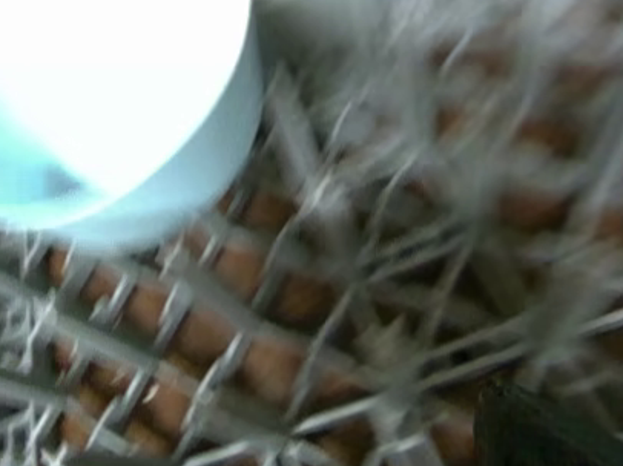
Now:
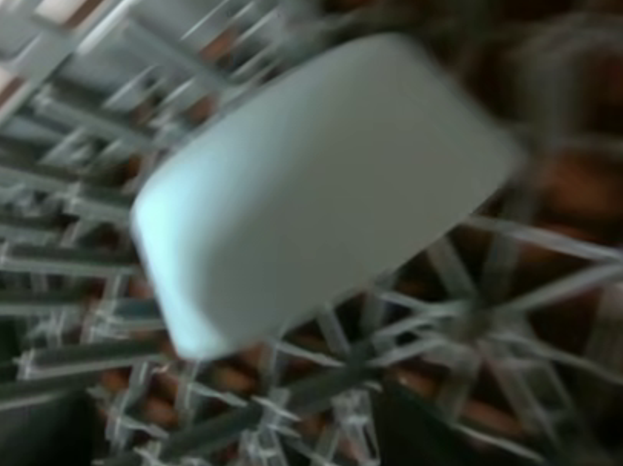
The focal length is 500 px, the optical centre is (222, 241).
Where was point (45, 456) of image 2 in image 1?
on the gripper
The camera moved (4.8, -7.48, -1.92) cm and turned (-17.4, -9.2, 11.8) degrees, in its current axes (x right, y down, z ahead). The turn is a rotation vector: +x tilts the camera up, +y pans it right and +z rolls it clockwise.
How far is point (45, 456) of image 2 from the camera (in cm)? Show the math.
Match in image 1: it moves with the camera, so can't triangulate
Estimated depth: about 6.9 cm
